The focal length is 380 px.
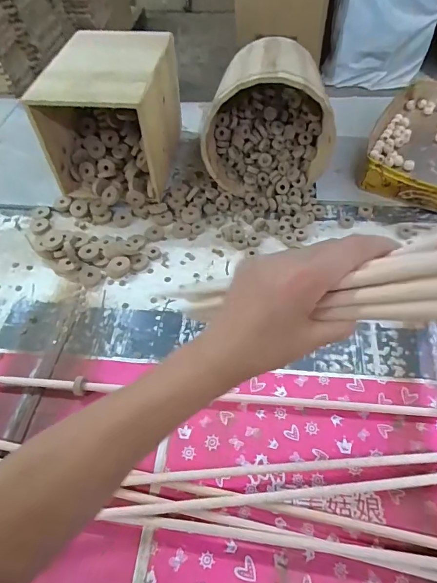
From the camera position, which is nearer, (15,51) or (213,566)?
(213,566)

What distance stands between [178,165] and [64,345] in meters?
0.46

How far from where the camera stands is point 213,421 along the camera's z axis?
1.625 ft

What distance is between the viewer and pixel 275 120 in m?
0.72

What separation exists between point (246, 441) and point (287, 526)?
0.10 m

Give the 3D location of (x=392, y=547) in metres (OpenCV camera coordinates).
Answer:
(0.185, 0.271, 0.407)

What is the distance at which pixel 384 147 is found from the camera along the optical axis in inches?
30.52

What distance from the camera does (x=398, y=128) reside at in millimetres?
803

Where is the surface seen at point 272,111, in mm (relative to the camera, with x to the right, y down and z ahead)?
(101, -338, 720)

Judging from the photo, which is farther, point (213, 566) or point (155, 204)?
point (155, 204)

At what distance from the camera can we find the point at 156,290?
0.62 meters

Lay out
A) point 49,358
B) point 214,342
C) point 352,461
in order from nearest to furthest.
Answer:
point 214,342
point 352,461
point 49,358

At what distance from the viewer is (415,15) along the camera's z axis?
1814 millimetres

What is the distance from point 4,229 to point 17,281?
145mm

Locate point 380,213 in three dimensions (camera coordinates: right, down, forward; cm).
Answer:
(29.5, -14.3, 70.0)

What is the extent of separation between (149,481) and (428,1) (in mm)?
2299

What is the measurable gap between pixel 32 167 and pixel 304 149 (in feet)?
1.90

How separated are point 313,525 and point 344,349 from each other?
0.23m

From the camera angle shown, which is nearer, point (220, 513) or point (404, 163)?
point (220, 513)

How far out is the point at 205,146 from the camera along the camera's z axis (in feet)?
2.21

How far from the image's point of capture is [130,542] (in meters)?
0.41

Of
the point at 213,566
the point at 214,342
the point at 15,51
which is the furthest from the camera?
the point at 15,51

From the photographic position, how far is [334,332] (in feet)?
0.92
